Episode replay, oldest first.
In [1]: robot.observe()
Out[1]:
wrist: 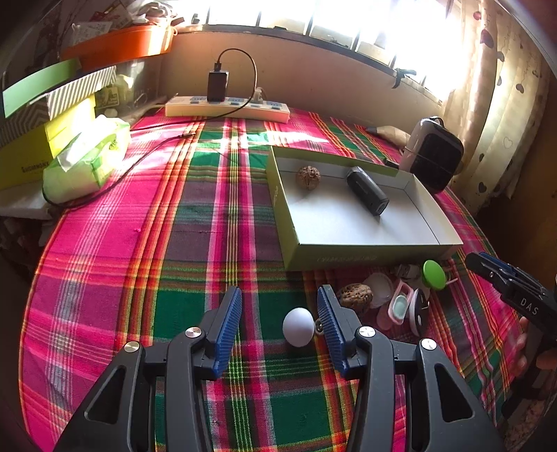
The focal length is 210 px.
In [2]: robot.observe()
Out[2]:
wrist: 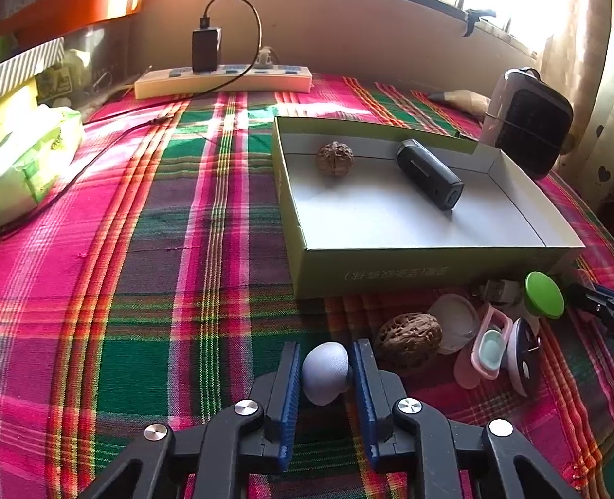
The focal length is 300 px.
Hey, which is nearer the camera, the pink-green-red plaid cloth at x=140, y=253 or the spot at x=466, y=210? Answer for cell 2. The pink-green-red plaid cloth at x=140, y=253
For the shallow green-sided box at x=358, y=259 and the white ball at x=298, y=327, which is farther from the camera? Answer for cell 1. The shallow green-sided box
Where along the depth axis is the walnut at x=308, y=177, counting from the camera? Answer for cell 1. 23.0 cm
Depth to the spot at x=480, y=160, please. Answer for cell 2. 27.1 cm
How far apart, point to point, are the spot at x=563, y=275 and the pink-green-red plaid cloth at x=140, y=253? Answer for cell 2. 32.5 cm
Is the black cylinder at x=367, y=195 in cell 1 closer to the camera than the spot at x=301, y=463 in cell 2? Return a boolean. False
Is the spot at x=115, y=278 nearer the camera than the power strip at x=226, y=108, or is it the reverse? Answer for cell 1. The spot at x=115, y=278
